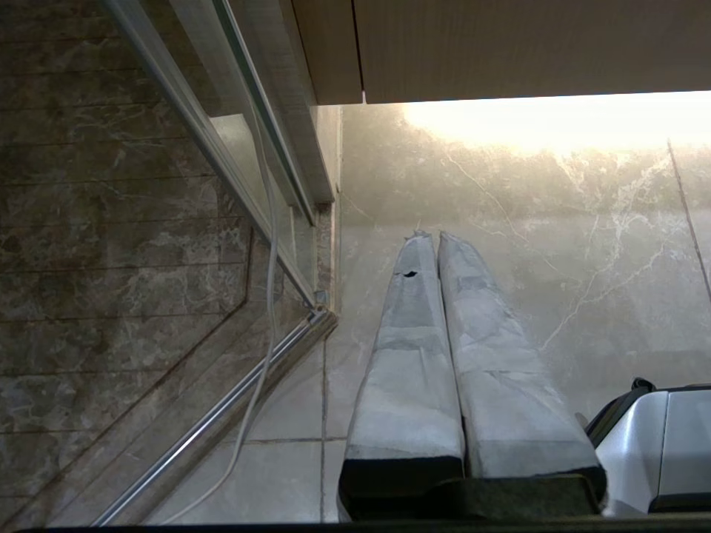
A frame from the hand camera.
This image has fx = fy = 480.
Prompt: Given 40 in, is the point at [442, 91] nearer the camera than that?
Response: Yes.

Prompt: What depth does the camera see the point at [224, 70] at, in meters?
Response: The depth is 0.382 m.

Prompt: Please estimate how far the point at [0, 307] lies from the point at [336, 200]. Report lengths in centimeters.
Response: It comes to 51.0 cm.

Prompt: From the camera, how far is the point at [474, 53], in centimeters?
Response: That's 53.0 cm.

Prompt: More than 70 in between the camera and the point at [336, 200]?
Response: No.

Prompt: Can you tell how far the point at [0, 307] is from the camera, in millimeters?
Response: Roughly 730 mm from the viewpoint.

